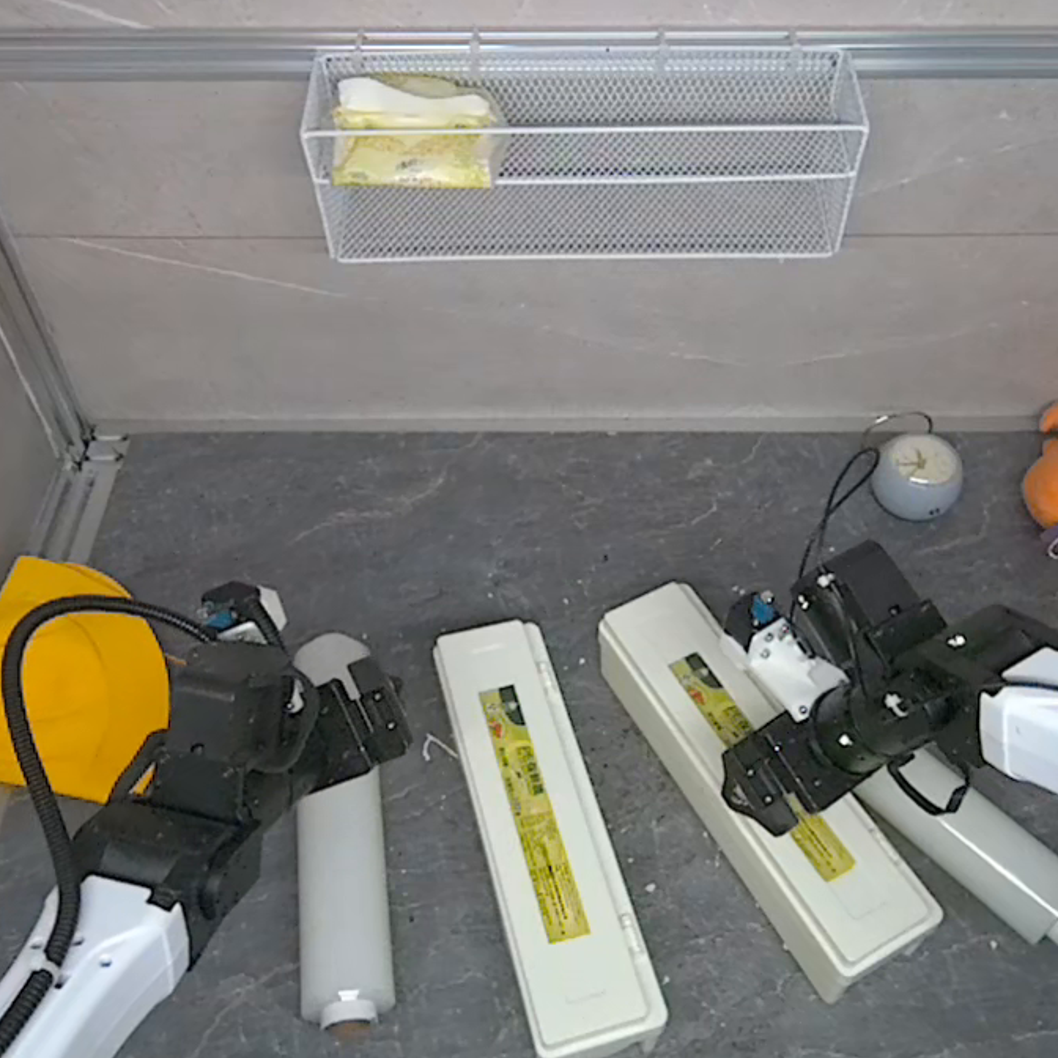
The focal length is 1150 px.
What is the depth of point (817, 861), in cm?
83.2
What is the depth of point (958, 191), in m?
1.05
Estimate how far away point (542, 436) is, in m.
1.22
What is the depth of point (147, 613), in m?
0.71
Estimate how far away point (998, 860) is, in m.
0.88
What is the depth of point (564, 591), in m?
1.09
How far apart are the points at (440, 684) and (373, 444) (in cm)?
36.4
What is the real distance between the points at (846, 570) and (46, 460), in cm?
93.0
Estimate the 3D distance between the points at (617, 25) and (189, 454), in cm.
61.9
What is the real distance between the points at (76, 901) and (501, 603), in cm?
58.1
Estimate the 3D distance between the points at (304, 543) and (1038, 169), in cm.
77.0
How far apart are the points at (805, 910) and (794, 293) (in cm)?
59.9
